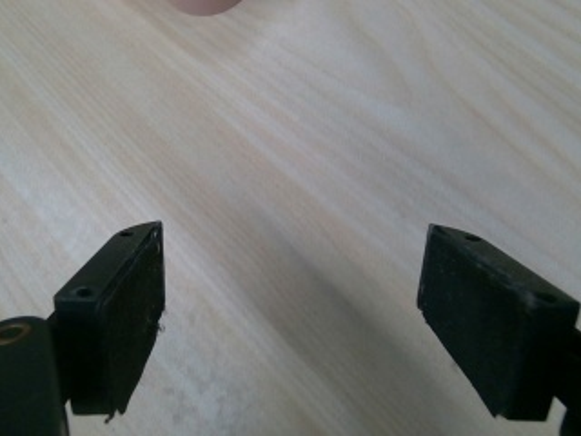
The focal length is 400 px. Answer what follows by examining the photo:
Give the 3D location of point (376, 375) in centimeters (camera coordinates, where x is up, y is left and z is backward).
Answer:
(-5.3, -2.9, -13.6)

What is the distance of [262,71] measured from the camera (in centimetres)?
15.5

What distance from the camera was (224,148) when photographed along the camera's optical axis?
15.1cm

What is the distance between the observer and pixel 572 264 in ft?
0.46

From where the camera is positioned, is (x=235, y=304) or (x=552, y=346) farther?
(x=235, y=304)

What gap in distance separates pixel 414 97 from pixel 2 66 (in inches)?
6.83

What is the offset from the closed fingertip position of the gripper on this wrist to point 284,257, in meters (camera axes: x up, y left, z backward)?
(-0.008, 0.001, -0.031)

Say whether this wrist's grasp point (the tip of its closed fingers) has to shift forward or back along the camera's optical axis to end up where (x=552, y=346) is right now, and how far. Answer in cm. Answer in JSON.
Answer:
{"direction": "back", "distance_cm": 4.6}

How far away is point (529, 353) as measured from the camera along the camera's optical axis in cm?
6.7

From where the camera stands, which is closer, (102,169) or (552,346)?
(552,346)

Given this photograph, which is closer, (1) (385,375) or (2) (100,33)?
(1) (385,375)

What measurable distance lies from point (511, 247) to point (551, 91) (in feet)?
0.19

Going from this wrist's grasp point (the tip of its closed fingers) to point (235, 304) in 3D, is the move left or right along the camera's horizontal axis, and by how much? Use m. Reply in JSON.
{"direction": "left", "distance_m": 0.018}

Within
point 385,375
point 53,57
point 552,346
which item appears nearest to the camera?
point 552,346

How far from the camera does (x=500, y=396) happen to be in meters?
0.07

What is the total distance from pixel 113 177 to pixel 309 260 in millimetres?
83

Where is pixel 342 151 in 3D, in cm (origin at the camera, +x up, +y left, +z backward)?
(2.4, -1.9, -14.8)

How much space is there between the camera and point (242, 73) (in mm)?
155

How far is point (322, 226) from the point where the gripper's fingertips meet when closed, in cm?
3.4

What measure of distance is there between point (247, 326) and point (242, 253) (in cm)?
2.6

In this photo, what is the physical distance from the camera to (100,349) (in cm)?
6.3

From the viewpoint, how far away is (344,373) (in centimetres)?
13.7

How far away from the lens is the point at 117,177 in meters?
0.15

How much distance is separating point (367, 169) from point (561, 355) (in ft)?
0.30

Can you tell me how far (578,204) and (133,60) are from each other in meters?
0.17

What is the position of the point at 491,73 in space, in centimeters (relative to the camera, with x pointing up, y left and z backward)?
(5.3, -7.3, -15.1)

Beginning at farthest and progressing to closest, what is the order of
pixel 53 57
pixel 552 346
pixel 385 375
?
pixel 53 57
pixel 385 375
pixel 552 346
